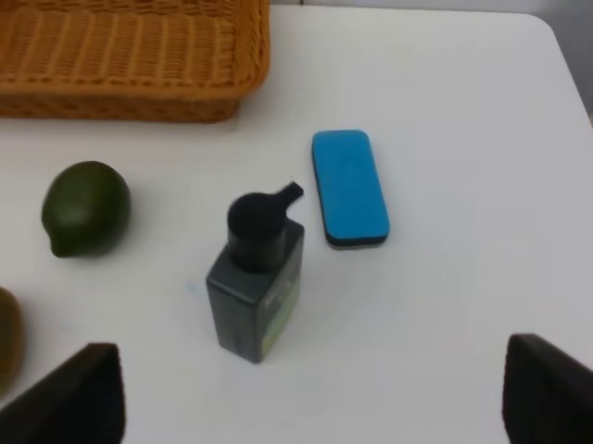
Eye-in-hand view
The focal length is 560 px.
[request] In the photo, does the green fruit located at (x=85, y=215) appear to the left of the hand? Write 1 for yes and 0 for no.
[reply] 1
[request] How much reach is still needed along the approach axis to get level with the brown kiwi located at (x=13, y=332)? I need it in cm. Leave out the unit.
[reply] 20.8
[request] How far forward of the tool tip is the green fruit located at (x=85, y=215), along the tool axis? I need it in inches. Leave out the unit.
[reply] 10.3
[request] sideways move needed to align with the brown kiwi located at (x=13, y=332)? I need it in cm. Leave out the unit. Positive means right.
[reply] -18.5
